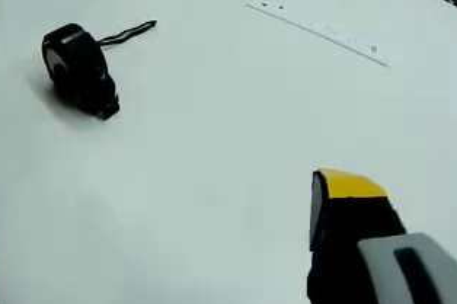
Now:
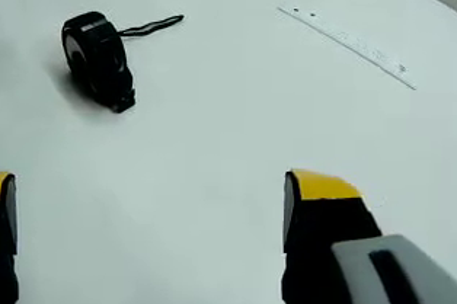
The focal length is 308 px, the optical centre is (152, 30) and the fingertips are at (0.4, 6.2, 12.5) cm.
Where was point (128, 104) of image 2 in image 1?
[113, 110]
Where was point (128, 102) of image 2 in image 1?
[113, 108]
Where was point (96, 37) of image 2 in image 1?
[77, 48]
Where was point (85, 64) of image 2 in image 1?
[67, 75]
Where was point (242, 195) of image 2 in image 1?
[237, 190]
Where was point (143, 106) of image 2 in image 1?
[127, 112]
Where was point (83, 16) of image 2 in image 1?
[62, 29]
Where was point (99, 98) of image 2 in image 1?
[84, 106]
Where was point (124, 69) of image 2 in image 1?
[106, 76]
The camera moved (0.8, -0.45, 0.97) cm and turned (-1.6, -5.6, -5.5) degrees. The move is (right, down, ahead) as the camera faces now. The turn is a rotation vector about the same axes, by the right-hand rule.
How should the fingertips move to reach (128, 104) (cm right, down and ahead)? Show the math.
Match in image 1: (113, 110)
Lens distortion: too large to triangulate
Estimated depth ≈ 32.4 cm
Right of the camera = (x − centre x) × depth / focal length = (128 − 152) × 32.4 / 308 = -2.5 cm
Down from the camera = (y − centre y) × depth / focal length = (104 − 30) × 32.4 / 308 = 7.8 cm
From the fingertips = (right, down, depth) − fingertips = (-2.5, 7.8, 32.4) − (0.4, 6.2, 12.5) = (-2.9, 1.6, 19.9) cm
Between the fingers? no
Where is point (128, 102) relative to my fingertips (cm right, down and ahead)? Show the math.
Match in image 1: (113, 108)
Lens distortion: small
Corrected for the turn = (113, 108) rotated by (1.6, 5.6, 5.5) degrees = (137, 96)
Parallax in x = 137 − 128 = 9 px, too small to triangulate
Estimated depth ≈ 32.4 cm
Right of the camera = (x − centre x) × depth / focal length = (128 − 152) × 32.4 / 308 = -2.5 cm
Down from the camera = (y − centre y) × depth / focal length = (102 − 30) × 32.4 / 308 = 7.6 cm
From the fingertips = (right, down, depth) − fingertips = (-2.5, 7.6, 32.4) − (0.4, 6.2, 12.5) = (-2.9, 1.4, 19.9) cm
Between the fingers? no
